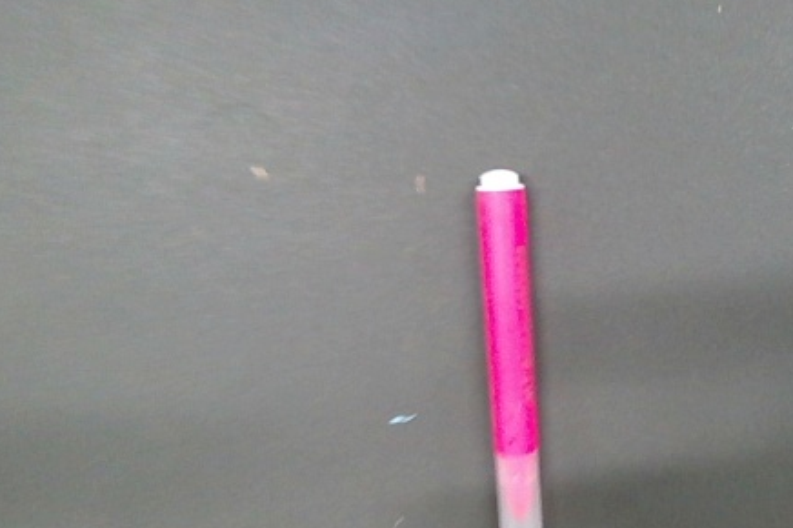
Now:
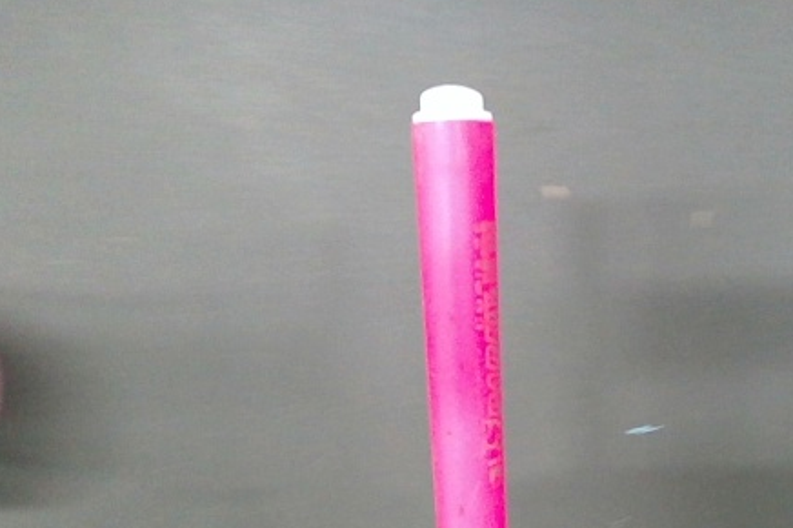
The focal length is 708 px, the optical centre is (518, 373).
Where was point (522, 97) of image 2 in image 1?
[223, 74]
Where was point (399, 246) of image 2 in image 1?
[120, 249]
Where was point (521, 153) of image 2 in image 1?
[232, 134]
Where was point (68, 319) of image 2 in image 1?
out of view
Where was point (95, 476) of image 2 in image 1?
out of view
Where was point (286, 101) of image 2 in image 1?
out of view
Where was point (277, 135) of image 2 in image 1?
out of view
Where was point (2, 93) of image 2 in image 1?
out of view
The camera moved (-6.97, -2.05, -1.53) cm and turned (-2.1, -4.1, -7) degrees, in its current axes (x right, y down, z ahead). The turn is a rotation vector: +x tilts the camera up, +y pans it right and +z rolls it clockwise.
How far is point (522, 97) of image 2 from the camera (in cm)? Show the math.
Same point in image 1: (223, 74)
Lens distortion: small
With the camera's turn undone = (223, 74) rotated by (2.1, 4.1, 7) degrees = (316, 20)
Disparity in x = 316 - 522 = -206 px
Pixels from centre = 316 - 518 = -202 px
Depth = (focal length × move right - pixels from centre × move ahead) / disparity = (708 × (-6.97) - (-202) × (-1.53)) / (-206) = (-4934.76 - 309.06) / (-206) = -5243.82 / (-206) = 25.5 cm
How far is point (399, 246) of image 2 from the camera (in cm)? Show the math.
Same point in image 1: (120, 249)
Lens distortion: small
With the camera's turn undone = (120, 249) rotated by (2.1, 4.1, 7) degrees = (200, 184)
Disparity in x = 200 - 399 = -199 px
Pixels from centre = 200 - 518 = -318 px
Depth = (focal length × move right - pixels from centre × move ahead) / disparity = (708 × (-6.97) - (-318) × (-1.53)) / (-199) = (-4934.76 - 486.54) / (-199) = -5421.3 / (-199) = 27.2 cm
